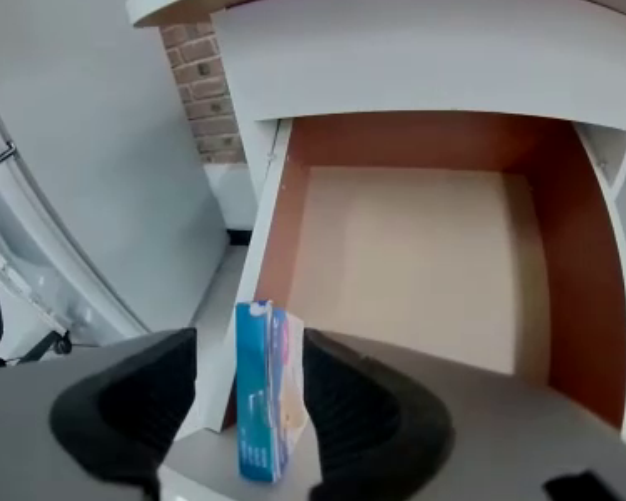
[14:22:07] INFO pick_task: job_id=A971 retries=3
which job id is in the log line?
A971
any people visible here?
No, nobody is in view.
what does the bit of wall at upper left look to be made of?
It looks like brick.
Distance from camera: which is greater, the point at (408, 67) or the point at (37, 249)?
the point at (37, 249)
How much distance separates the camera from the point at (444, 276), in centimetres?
~24.9cm
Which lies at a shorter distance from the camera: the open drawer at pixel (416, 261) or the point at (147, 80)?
the open drawer at pixel (416, 261)
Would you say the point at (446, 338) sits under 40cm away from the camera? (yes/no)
yes
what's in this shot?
A black two-fingered gripper is around a small blue box, in front of an open, empty drawer with a curved white front edge above it.
